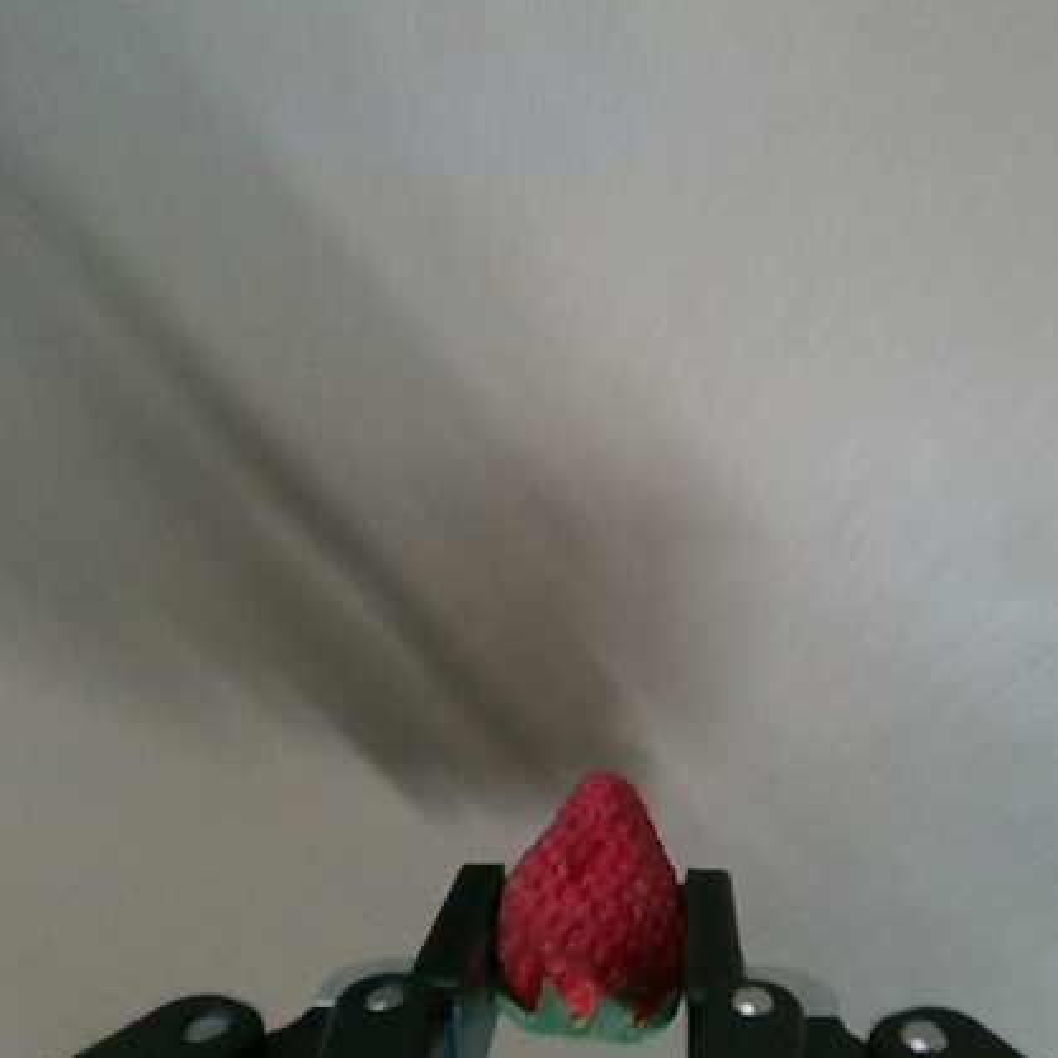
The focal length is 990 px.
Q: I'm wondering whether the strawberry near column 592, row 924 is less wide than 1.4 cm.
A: No.
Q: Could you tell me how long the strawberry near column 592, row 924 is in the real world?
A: 3.8 cm.
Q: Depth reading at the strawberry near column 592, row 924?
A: 13.7 cm.
